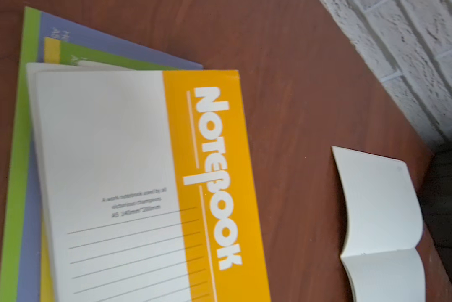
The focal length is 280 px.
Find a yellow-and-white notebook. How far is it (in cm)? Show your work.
Location: (149, 201)
Edge pixels: (49, 240), (257, 210)
Span in pixels = √((257 - 49)² + (240 - 210)²) = 210 px
Real span ≈ 15.4 cm
Distance from the camera = focal length × real span / span in pixels = 280 × 15.4 / 210 = 20.5 cm
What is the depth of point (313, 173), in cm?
35.5
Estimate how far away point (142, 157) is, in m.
0.197
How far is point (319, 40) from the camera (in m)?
0.404
